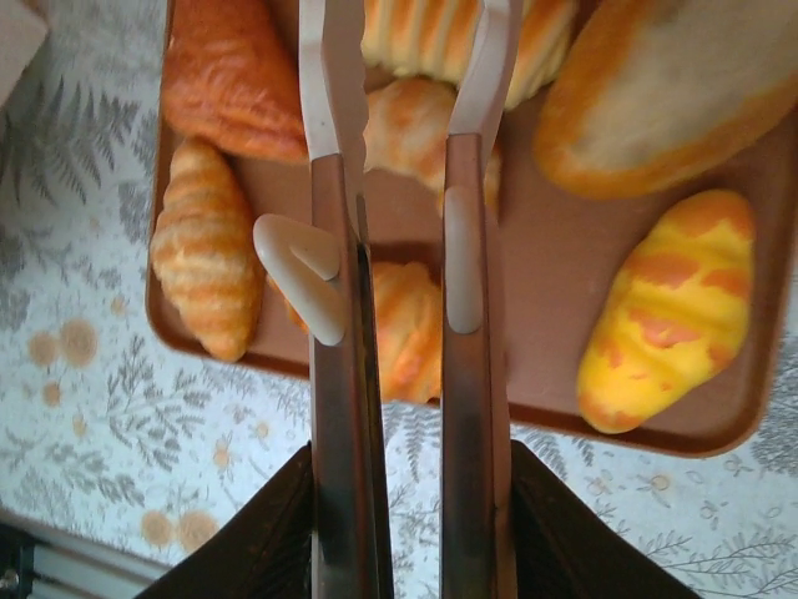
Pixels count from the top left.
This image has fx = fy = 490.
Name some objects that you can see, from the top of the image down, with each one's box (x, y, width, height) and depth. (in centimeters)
- orange-brown pastry: [161, 0, 146, 162]; 27.5 cm
- croissant: [362, 0, 215, 110]; 24.8 cm
- orange-brown pastry: [534, 0, 264, 200]; 20.0 cm
- croissant: [364, 77, 137, 133]; 24.6 cm
- brown tray: [146, 92, 652, 366]; 26.5 cm
- croissant: [150, 139, 114, 223]; 28.7 cm
- yellow bread roll: [577, 190, 177, 244]; 21.6 cm
- croissant: [287, 262, 156, 141]; 25.1 cm

